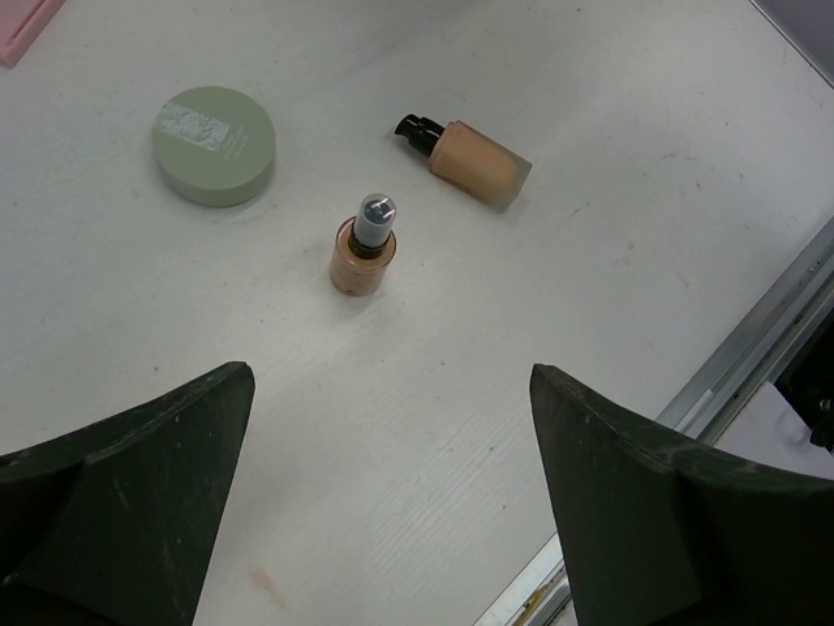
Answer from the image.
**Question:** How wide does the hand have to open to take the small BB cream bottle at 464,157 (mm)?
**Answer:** It measures about 39 mm.

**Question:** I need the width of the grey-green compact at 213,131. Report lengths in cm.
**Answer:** About 7.4 cm, judging by the image.

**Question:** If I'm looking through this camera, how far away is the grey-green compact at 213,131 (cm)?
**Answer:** It's 32.9 cm away.

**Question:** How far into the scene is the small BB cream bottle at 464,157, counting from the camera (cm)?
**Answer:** 36.5 cm or so.

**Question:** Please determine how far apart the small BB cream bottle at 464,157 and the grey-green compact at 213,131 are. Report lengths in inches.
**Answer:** The distance is about 6.7 in.

